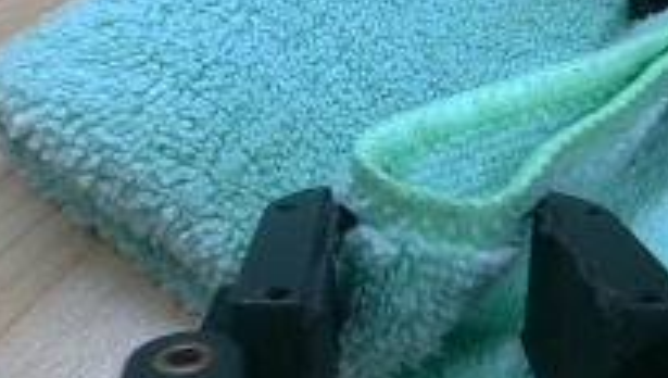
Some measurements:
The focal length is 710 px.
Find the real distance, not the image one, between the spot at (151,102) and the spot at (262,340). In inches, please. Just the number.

1.9

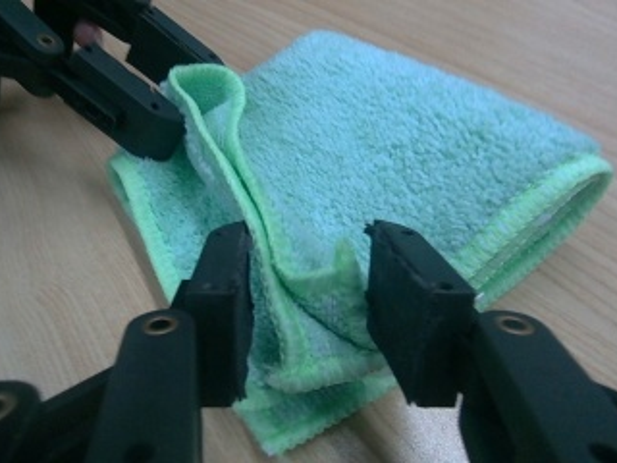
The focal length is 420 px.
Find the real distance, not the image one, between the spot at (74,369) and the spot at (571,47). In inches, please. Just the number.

10.1

